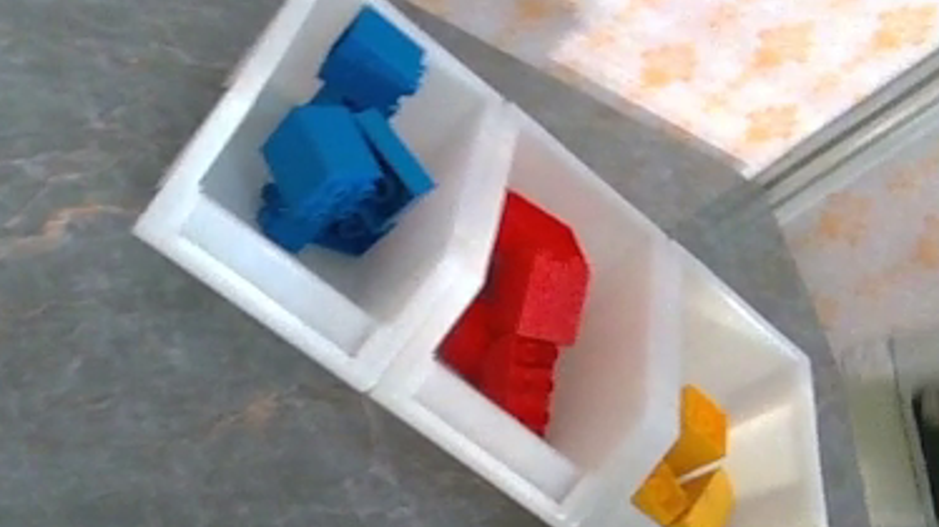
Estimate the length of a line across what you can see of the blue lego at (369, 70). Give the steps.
Actual size ≈ 4.1 cm
Opposite edges: (335, 43), (402, 96)
Apparent size = √((402 - 335)² + (96 - 43)²) = 85 px
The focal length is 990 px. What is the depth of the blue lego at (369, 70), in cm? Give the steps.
Depth = focal length · actual size / apparent size = 990 · 4.1 / 85 = 47.8 cm
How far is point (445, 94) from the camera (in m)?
0.504
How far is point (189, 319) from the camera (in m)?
0.423
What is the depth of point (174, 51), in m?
0.504
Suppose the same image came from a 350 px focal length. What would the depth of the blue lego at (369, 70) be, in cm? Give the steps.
Depth = focal length · actual size / apparent size = 350 · 4.1 / 85 = 16.9 cm
